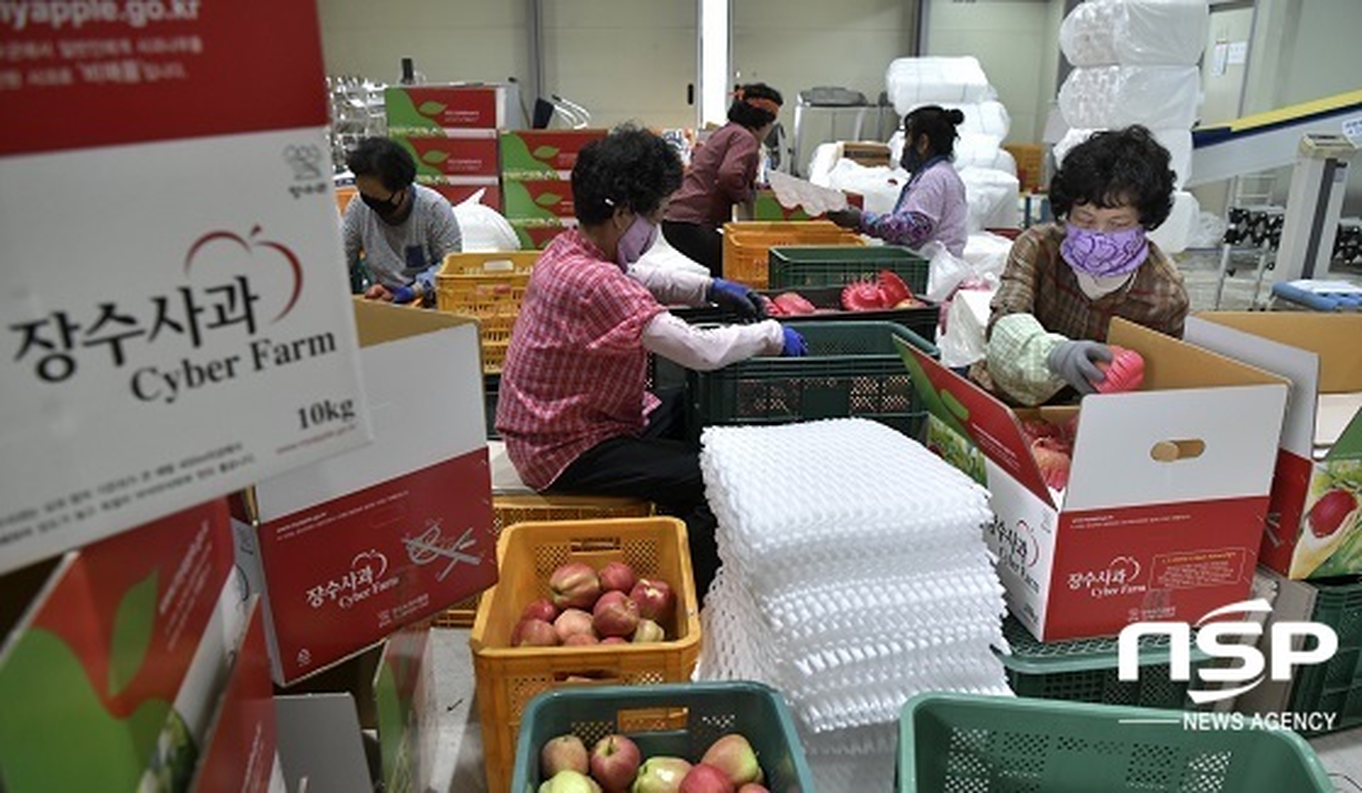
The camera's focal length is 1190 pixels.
Camera-wise, the green plastic crate near [815, 380] or the cardboard apple box near [1124, 490], which is closer?
[a] the cardboard apple box
[b] the green plastic crate
Answer: [a] the cardboard apple box
Depth estimate for the woman wearing face mask near [609, 346], please.
[a] 443.9 centimeters
[b] 207.2 centimeters
Answer: [b] 207.2 centimeters
Depth estimate for pixel [23, 120], please.
[a] 143.4 centimeters
[b] 35.1 centimeters
[c] 89.7 centimeters
[d] 56.2 centimeters
Answer: [c] 89.7 centimeters
what's the real distance the cardboard apple box near [1124, 490] to pixel [195, 251]
[a] 121.1 centimeters
[b] 180.3 centimeters
Answer: [a] 121.1 centimeters
depth of pixel [195, 251]
[a] 49.4 centimeters
[b] 97.5 centimeters
[c] 12.7 centimeters
[d] 25.1 centimeters
Answer: [b] 97.5 centimeters
Compute the depth of pixel [149, 210] in camera coordinates.
[a] 31.9 centimeters
[b] 95.3 centimeters
[c] 55.2 centimeters
[d] 164.7 centimeters
Answer: [b] 95.3 centimeters
